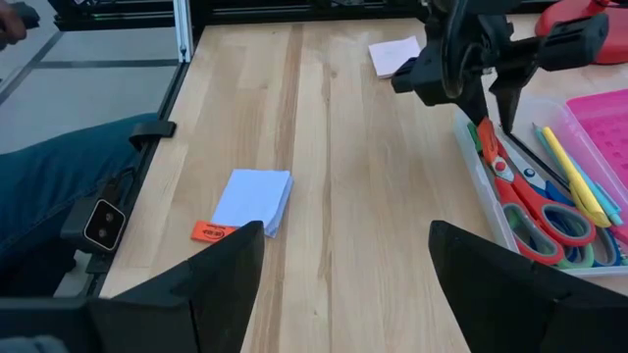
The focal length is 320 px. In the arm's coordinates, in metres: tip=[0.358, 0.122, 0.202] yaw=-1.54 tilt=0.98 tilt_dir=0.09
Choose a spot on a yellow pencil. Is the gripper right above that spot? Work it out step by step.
Yellow pencil: pixel (585, 200)
Spot straight below the gripper: (348, 336)
Offset right in the image ≈ 0.245 m
Offset up in the image ≈ 0.119 m
Image right, in the arm's axes = (cos(yaw), sin(yaw)) = (cos(-1.54), sin(-1.54)) = (0.031, -1.000)
Image up, in the arm's axes = (-sin(yaw), cos(yaw)) = (1.000, 0.031)
Move = offset right × image right + offset up × image up = 0.245 × (0.031, -1.000) + 0.119 × (1.000, 0.031) = (0.127, -0.241) m
Goal = tip + move = (0.358, 0.122) + (0.127, -0.241) = (0.485, -0.119) m
Distance to move = √(0.127² + (-0.241)²) = 0.272 m
Lined up (within 0.02 m)? 0.272 ≥ 0.02, so no
